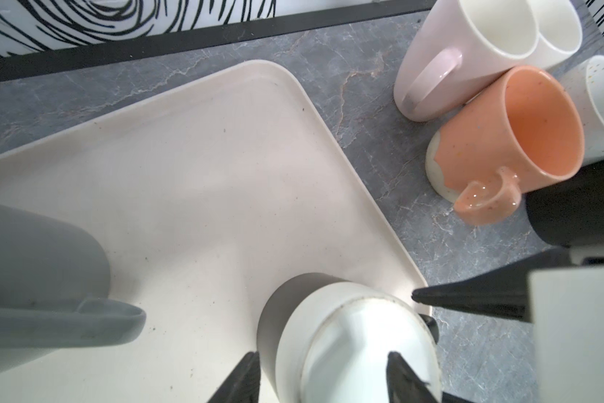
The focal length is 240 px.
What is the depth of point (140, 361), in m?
0.162
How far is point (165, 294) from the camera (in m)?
0.172
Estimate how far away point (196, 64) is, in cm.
21.3
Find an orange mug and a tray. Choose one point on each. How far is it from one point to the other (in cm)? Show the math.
Orange mug: pixel (507, 148), depth ≈ 17.7 cm
Tray: pixel (212, 186), depth ≈ 19.5 cm
Gap across the image ≈ 22.3 cm
Depth gap = 19.5 − 17.7 = 1.8 cm
Total distance = √(gap across the image² + depth gap²) = √(22.3² + 1.8²) = 22.4 cm
